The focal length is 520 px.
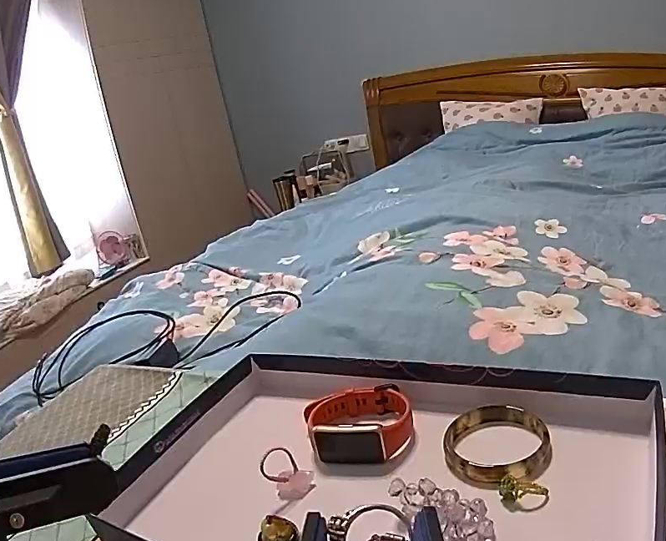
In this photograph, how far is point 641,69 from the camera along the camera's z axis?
1.721 meters

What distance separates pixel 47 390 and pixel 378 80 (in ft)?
6.776

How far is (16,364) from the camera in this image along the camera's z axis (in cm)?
188.0

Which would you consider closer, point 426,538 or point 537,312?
point 426,538

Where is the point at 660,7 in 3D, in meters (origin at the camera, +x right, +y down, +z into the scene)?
(1.294, -1.218, 1.638)

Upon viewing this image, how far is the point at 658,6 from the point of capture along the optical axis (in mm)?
1638

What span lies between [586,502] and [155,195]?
264.5cm

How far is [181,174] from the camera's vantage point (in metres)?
2.727

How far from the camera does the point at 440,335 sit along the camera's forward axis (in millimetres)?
546

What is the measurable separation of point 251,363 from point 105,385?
206mm

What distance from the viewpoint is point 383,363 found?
0.343 metres

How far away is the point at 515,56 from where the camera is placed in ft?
6.808

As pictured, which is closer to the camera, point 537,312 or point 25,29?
point 537,312

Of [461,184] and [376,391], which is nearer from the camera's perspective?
[376,391]

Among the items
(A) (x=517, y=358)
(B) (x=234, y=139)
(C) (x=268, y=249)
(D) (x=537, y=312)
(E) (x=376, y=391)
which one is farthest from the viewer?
(B) (x=234, y=139)

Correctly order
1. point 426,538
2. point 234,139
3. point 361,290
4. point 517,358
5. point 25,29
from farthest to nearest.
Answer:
point 234,139
point 25,29
point 361,290
point 517,358
point 426,538

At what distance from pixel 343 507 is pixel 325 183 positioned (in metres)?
2.476

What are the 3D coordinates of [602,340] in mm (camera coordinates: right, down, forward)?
(284, 62, 488)

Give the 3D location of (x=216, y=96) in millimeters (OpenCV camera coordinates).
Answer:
(-693, -1076, 2929)

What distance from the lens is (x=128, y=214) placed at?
249.6 centimetres

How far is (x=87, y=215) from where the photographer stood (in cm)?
259.9

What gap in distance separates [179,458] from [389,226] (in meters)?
0.766

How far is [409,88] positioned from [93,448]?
2.387 m
